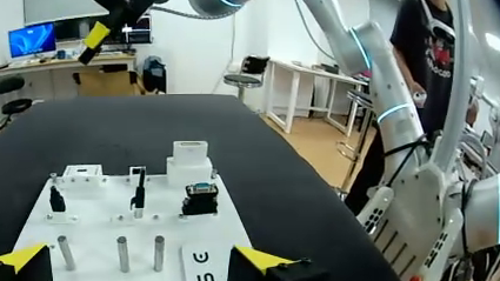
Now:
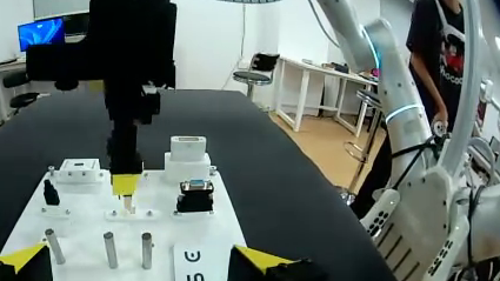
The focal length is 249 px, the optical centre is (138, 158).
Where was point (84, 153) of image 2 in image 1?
[85, 159]
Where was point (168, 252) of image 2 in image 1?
[177, 254]
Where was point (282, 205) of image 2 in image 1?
[282, 205]
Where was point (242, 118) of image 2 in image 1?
[240, 121]
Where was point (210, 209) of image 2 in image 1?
[214, 212]
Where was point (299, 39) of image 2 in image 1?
[288, 42]
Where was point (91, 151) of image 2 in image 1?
[92, 157]
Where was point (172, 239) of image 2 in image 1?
[179, 241]
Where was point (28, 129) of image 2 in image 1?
[26, 136]
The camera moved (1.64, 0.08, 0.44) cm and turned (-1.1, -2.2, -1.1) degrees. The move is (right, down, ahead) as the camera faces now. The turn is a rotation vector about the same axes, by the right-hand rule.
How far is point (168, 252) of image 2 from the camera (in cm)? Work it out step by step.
Same point in image 1: (177, 254)
Lens distortion: too large to triangulate
Estimated depth ≈ 22.4 cm
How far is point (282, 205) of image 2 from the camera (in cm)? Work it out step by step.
Same point in image 1: (282, 205)
Lens distortion: too large to triangulate
Estimated depth ≈ 27.6 cm
